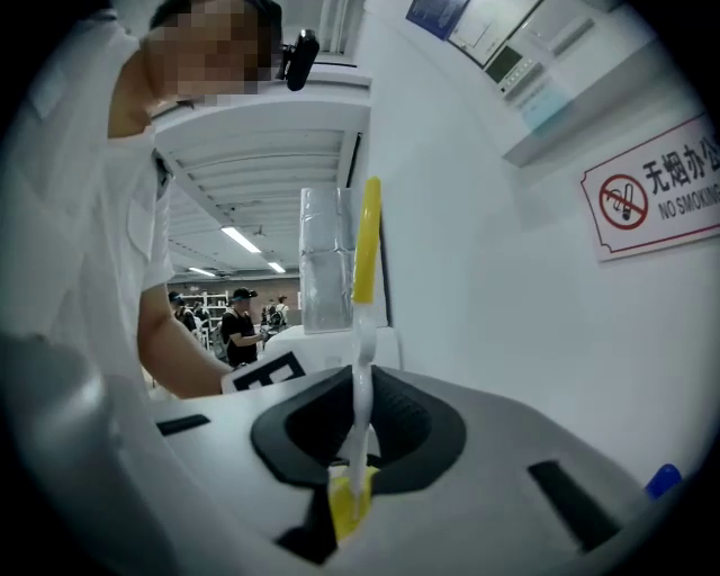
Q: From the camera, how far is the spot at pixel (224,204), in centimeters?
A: 197.7 cm
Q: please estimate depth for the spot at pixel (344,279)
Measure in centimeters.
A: 70.8 cm
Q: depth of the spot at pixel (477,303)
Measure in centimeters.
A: 30.4 cm
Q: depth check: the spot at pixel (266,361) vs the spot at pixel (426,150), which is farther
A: the spot at pixel (426,150)
